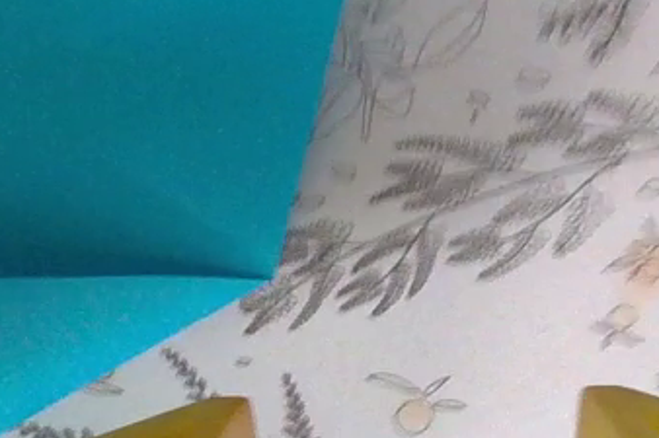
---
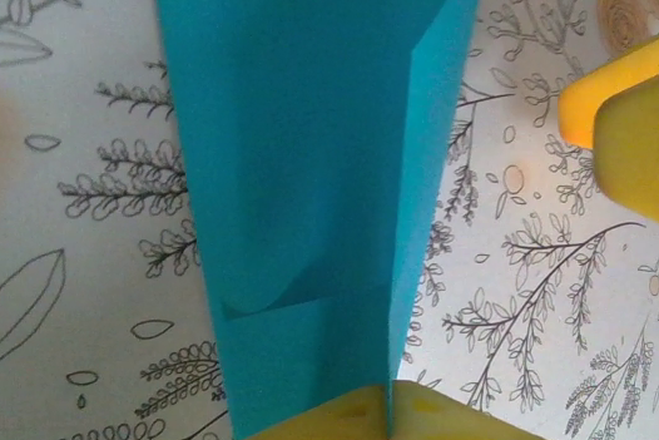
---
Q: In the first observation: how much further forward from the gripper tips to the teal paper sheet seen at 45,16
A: Roughly 2.8 inches
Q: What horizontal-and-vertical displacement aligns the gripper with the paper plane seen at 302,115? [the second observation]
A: 0.8 inches to the left; 1.8 inches up
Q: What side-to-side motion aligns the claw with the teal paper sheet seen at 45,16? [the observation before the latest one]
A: 2.7 inches to the left
